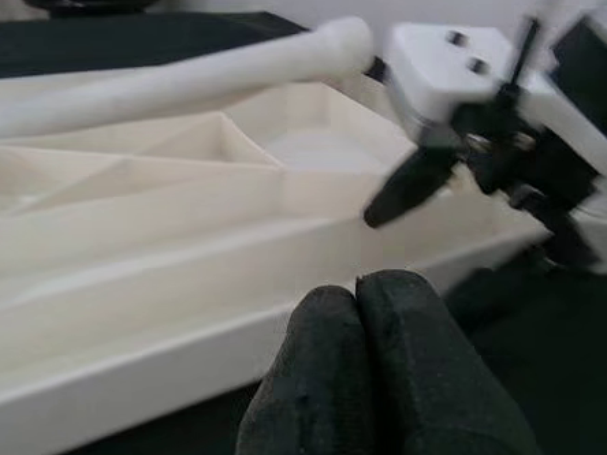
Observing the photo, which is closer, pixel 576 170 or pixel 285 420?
pixel 285 420

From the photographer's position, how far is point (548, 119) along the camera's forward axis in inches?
7.71

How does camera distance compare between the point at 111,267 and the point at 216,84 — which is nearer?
the point at 111,267

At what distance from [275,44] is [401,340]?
426mm

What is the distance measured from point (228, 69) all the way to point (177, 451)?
0.32 meters

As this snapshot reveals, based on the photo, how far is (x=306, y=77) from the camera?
1.547 feet

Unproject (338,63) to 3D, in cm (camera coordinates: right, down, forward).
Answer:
(3.0, -13.7, 47.3)

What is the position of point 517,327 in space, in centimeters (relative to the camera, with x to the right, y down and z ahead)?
(10.6, 4.9, 27.2)

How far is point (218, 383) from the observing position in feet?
0.75

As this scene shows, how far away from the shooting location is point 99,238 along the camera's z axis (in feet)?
0.96

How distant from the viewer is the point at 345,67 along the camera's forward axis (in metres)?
0.47

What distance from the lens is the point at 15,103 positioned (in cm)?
38.8

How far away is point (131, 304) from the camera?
0.24 m

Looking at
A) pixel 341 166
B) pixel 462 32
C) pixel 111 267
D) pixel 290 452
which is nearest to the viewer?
pixel 290 452

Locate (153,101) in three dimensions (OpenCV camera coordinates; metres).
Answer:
(-0.109, -0.092, 0.417)

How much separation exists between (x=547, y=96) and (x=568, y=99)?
0.03 metres

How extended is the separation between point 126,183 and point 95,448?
0.559 feet

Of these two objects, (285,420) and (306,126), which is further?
(306,126)

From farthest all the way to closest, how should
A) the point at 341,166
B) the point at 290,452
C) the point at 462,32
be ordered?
the point at 341,166 > the point at 462,32 > the point at 290,452

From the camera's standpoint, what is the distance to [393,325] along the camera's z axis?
0.247 feet

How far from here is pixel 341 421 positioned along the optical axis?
6.1 cm

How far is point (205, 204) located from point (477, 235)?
0.15 m
